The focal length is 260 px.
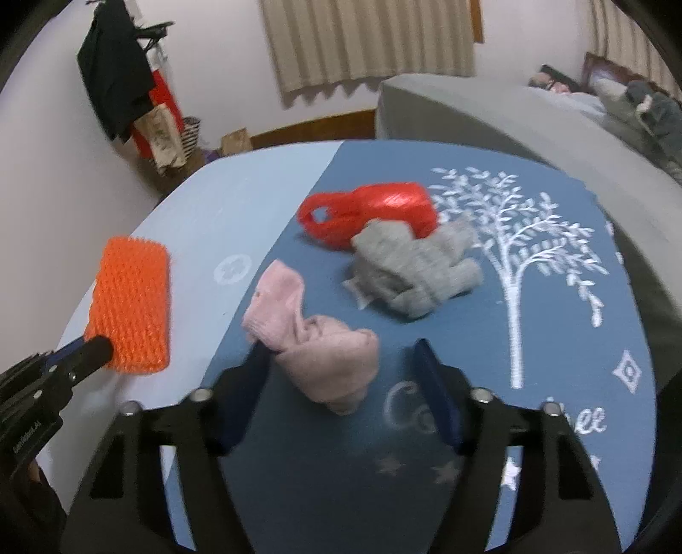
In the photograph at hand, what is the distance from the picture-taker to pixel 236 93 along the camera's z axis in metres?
1.408

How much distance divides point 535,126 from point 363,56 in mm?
1485

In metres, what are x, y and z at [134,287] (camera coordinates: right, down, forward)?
(-0.160, 0.005, 0.152)

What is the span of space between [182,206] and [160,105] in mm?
1110

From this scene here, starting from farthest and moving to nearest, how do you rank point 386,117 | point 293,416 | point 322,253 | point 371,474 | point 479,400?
point 386,117
point 322,253
point 293,416
point 371,474
point 479,400

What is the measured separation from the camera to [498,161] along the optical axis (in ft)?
0.809

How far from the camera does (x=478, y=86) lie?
849mm

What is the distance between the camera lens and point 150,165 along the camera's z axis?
115.5cm

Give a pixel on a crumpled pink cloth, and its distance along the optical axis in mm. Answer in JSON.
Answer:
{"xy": [316, 341], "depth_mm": 105}

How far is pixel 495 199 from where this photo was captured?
19.9 cm

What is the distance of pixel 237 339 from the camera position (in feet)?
0.492

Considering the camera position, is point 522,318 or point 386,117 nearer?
point 522,318

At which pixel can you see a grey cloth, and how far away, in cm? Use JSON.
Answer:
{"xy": [409, 269], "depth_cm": 11.5}

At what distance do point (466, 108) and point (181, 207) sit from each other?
849 mm

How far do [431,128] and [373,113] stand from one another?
1.058 m

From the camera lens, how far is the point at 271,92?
147.4 centimetres

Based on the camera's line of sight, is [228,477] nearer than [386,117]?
Yes

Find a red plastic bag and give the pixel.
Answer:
(371, 213)

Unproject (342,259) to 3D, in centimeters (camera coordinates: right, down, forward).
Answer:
(-0.1, -1.4, 17.9)

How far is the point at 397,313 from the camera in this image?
145 mm
